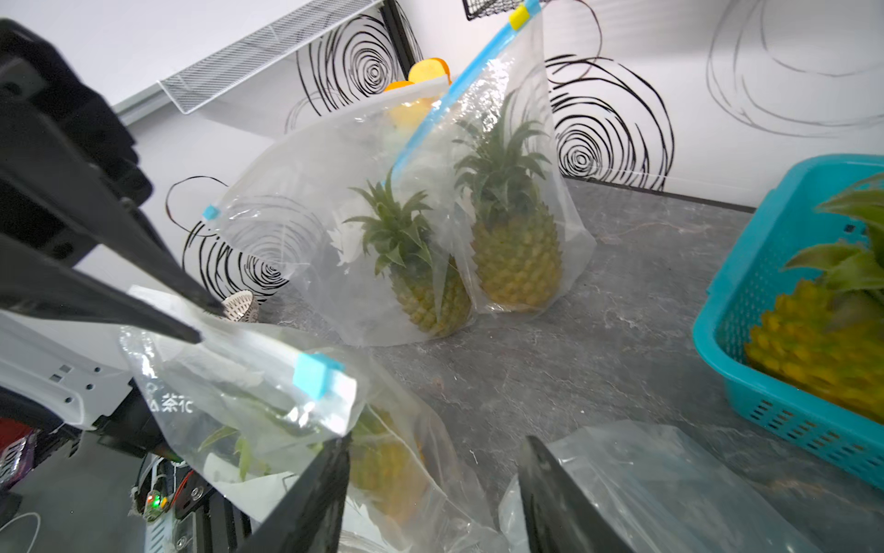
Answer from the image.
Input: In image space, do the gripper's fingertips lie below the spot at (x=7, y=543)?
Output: No.
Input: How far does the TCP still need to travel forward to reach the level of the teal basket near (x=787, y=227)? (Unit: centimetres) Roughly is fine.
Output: 21 centimetres in the pointing direction.
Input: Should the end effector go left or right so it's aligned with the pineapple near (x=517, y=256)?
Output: Right, as far as I can tell.
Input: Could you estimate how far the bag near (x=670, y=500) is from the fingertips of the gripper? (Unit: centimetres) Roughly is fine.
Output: Looks like 28 centimetres.
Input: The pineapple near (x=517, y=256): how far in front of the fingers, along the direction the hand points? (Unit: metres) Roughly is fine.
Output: The pineapple near (x=517, y=256) is 0.26 metres ahead.
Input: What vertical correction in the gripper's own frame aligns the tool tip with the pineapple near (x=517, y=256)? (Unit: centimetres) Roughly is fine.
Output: It's 5 centimetres down.
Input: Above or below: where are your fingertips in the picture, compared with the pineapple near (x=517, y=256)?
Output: In the picture, the fingertips are below the pineapple near (x=517, y=256).
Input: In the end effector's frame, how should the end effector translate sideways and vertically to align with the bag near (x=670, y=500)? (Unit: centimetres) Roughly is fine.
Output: Go 20 centimetres right and 18 centimetres down.
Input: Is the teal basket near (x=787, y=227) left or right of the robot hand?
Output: Looks like right.
